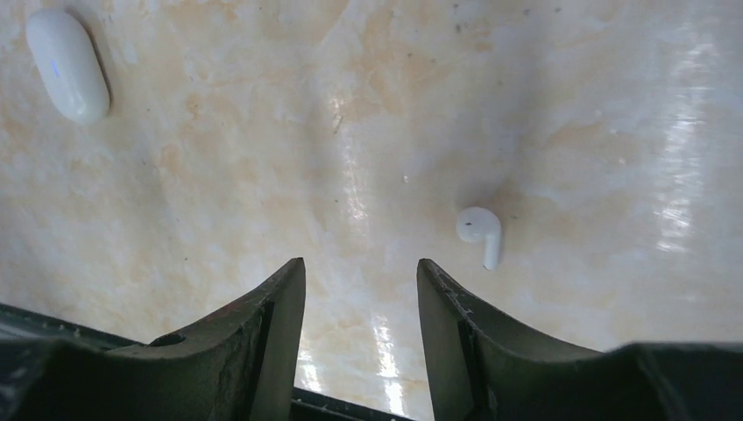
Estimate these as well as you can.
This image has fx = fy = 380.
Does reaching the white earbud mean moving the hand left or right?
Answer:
Should be right.
